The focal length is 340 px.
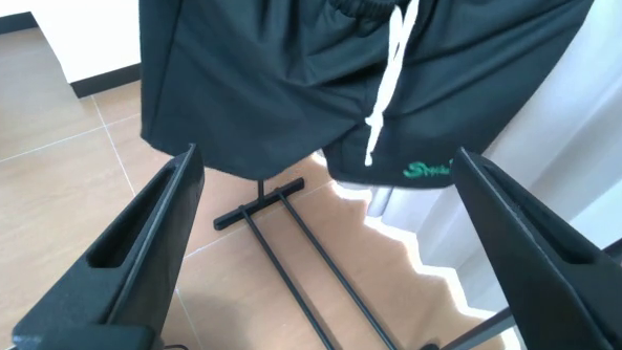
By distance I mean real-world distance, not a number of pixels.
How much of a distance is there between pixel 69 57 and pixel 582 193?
1.96 m

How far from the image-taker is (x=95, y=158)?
1.41 m

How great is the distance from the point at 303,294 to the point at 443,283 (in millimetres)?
508

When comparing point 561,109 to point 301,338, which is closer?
point 561,109

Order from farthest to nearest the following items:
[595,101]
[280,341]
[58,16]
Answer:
1. [58,16]
2. [280,341]
3. [595,101]

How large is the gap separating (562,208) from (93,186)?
1540 millimetres

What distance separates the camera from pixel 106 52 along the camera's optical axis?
63.80 inches

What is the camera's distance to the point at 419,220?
1263 millimetres

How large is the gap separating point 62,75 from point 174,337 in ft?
4.97

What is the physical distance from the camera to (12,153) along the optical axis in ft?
4.49

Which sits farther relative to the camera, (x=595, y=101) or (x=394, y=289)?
(x=394, y=289)

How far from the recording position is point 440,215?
1.12 meters

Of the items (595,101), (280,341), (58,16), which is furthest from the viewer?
(58,16)

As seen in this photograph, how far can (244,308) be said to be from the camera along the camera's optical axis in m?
1.12

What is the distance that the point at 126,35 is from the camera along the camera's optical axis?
1637 millimetres

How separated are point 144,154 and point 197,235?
1.517 feet

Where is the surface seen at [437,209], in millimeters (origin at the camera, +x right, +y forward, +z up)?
(420, 1123, -113)

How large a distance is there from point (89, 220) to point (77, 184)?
0.19 meters

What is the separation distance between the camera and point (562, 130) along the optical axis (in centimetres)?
67.9

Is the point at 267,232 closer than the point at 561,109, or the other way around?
the point at 561,109

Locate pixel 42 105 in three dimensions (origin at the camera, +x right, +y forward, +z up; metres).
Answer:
(-1.291, 1.567, 0.336)

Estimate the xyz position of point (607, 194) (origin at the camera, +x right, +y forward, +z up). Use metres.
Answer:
(0.585, 0.668, -0.038)

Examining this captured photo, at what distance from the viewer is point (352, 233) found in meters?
1.33
